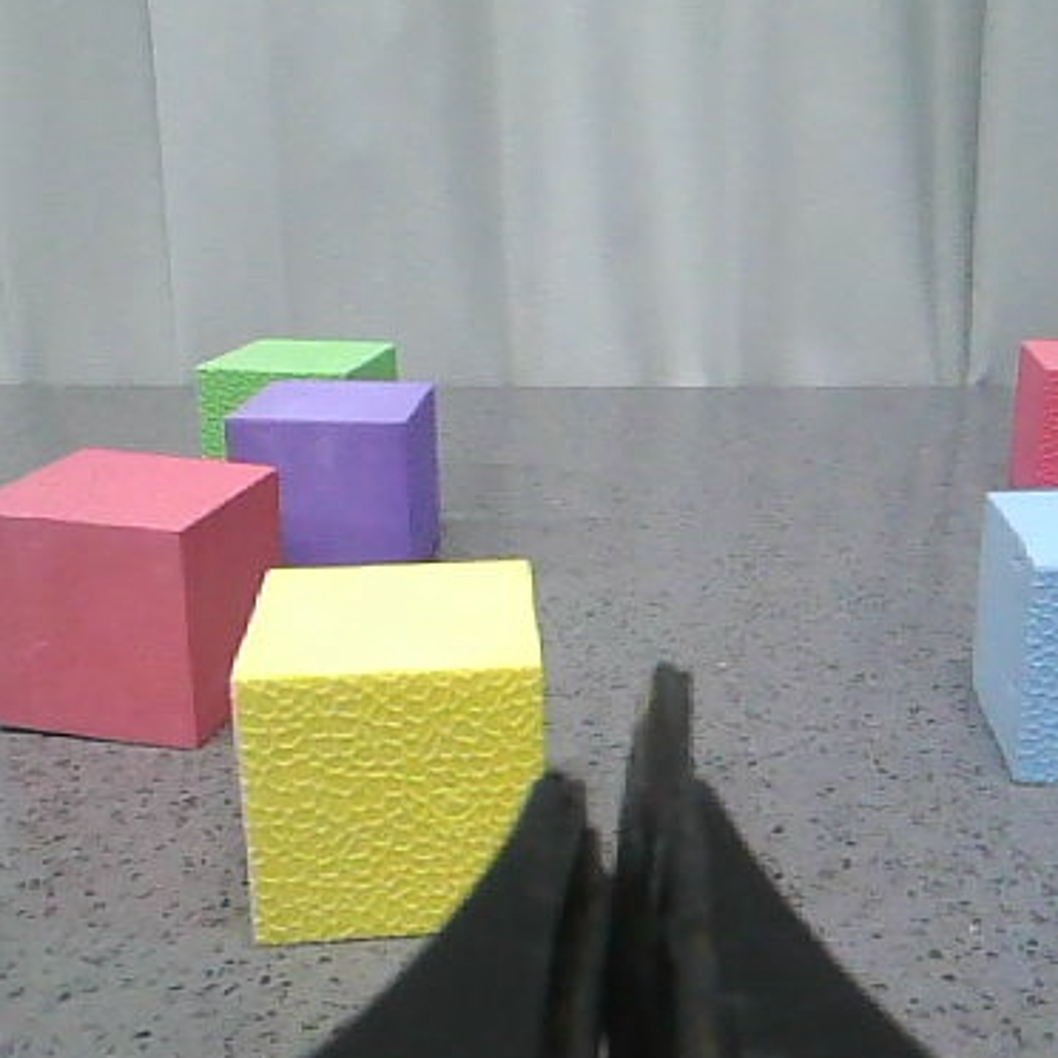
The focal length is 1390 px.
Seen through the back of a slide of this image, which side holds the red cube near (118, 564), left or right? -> right
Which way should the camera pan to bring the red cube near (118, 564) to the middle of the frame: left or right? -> left
